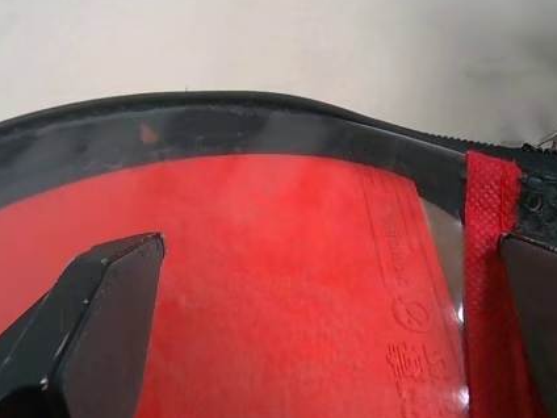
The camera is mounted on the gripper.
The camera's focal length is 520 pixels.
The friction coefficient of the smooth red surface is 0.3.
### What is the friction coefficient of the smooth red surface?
The friction coefficient of the smooth red surface is 0.3.

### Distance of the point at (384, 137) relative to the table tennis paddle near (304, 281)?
4.5 cm

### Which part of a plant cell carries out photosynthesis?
The chloroplast

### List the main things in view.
Red paddle, black-edged case, red fabric strip, gripper fingers, pale surface

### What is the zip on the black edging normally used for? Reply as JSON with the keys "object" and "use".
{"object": "zip", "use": "opening and closing a case"}

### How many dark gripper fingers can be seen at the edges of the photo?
Two

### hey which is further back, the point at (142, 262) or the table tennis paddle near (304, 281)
the table tennis paddle near (304, 281)

